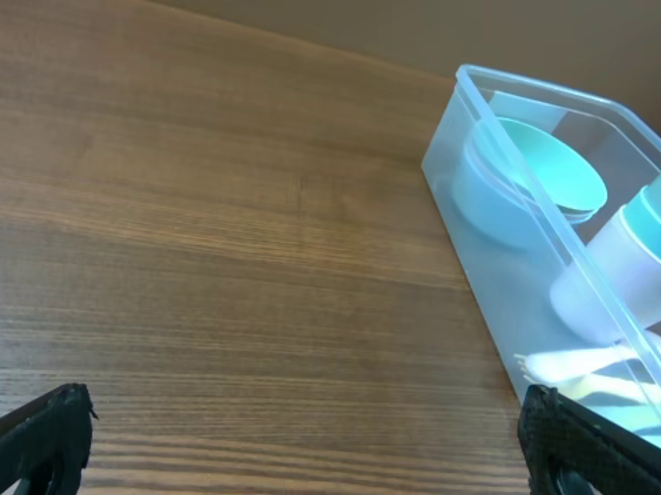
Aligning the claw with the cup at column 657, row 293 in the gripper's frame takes 223 mm to the right and 78 mm down.
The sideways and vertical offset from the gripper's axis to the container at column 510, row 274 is 132 mm to the right and 71 mm down.
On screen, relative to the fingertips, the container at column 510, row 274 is higher.
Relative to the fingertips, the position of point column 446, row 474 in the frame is lower.
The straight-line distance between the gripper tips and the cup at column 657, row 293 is 292 mm.
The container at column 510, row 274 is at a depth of 290 mm.
